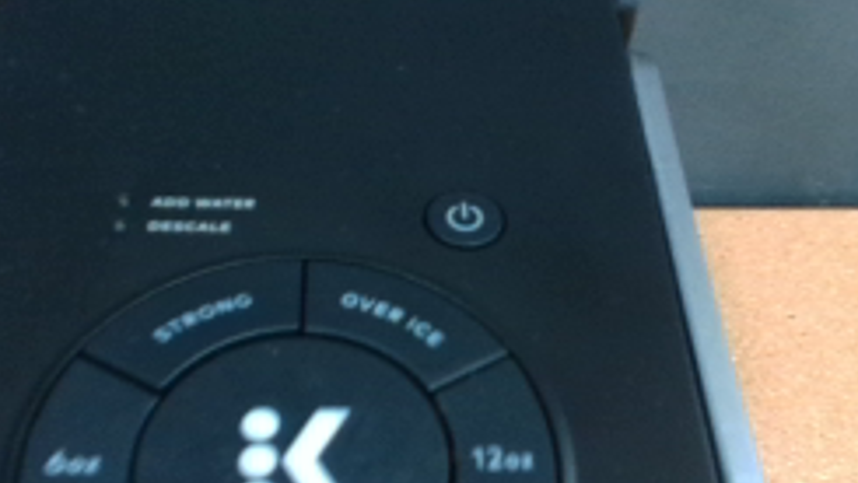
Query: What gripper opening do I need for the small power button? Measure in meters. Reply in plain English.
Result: Maybe 0.011 m.
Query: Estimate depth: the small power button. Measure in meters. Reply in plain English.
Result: It's about 0.159 m away.
